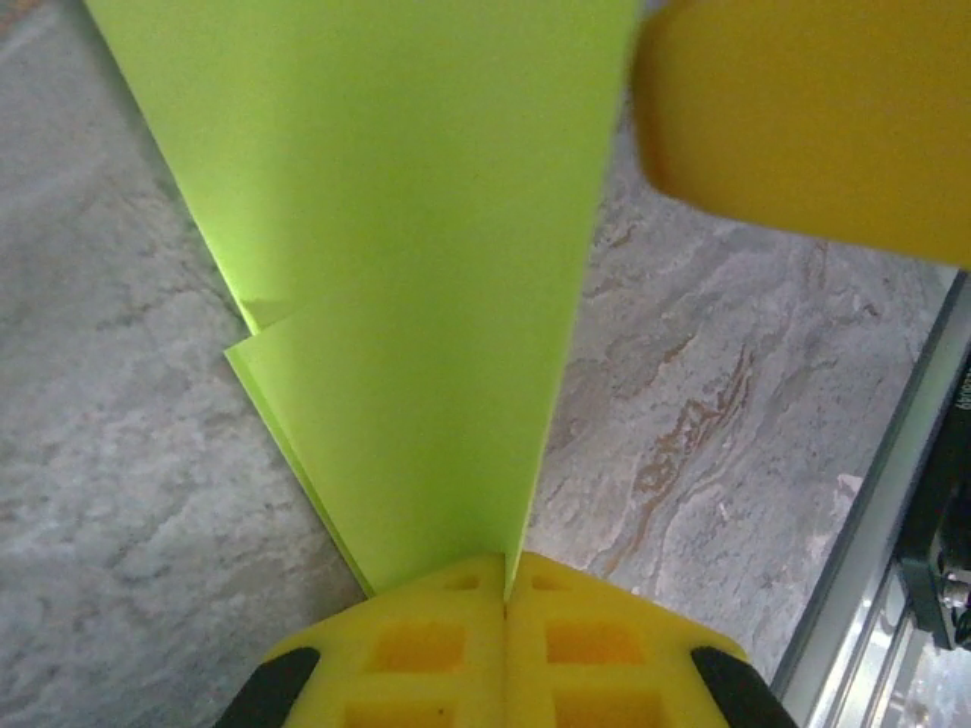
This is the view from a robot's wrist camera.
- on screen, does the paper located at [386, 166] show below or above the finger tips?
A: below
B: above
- B: above
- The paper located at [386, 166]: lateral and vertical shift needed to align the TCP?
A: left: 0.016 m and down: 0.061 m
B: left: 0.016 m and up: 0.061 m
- B: left: 0.016 m and up: 0.061 m
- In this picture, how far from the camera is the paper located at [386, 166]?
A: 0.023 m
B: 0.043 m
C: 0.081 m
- C: 0.081 m
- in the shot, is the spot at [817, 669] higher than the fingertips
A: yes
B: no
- B: no
